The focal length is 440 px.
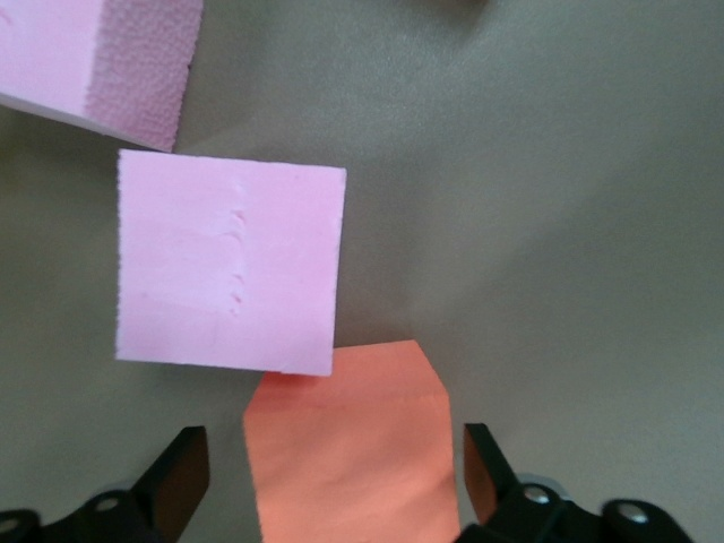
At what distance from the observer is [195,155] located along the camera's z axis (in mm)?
176

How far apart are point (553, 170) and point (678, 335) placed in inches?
3.69

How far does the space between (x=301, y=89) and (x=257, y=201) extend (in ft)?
0.249

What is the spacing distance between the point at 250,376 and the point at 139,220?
0.089 meters

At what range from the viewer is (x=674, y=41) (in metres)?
0.178

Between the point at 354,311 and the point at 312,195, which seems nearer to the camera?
the point at 312,195

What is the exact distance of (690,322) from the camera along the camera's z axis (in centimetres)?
19.3

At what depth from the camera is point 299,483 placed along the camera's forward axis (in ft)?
0.421

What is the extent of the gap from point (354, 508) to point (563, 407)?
113 millimetres

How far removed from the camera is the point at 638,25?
0.581 feet

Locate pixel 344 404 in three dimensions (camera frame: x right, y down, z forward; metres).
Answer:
(-0.006, 0.038, 0.127)

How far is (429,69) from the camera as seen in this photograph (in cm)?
17.6

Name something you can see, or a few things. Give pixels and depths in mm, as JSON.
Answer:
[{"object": "orange block", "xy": [352, 442], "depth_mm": 128}, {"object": "brown table", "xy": [543, 226], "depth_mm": 185}, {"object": "pink block", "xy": [229, 268], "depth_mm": 123}]

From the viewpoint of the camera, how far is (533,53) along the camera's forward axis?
177 mm

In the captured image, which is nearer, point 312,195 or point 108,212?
point 312,195

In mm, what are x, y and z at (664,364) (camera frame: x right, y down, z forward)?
(134, 41, 194)

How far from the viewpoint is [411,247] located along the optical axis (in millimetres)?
183
